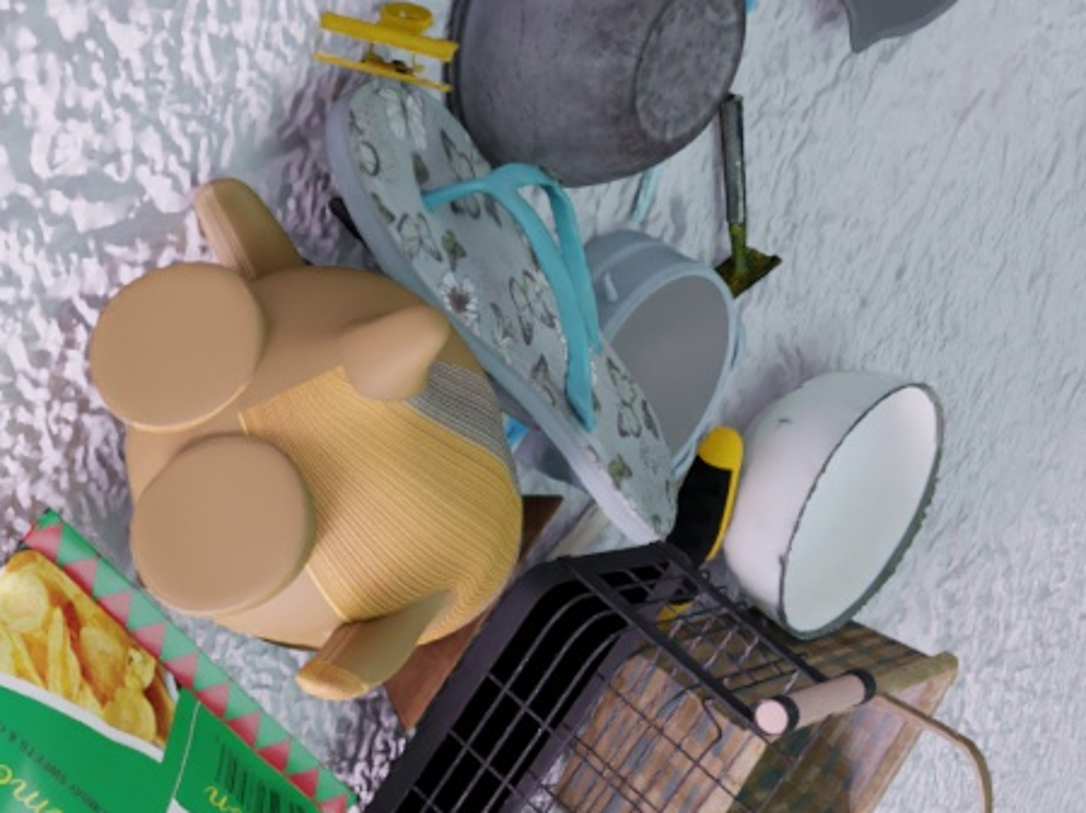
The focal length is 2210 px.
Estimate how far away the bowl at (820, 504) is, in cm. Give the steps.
Endpoints: (830, 372), (830, 630)
Physical size ≈ 14.2 cm
Size in pixels = 630 − 372 = 258 px
Depth = focal length × physical size / size in pixels = 2210 × 14.2 / 258 = 121.6 cm
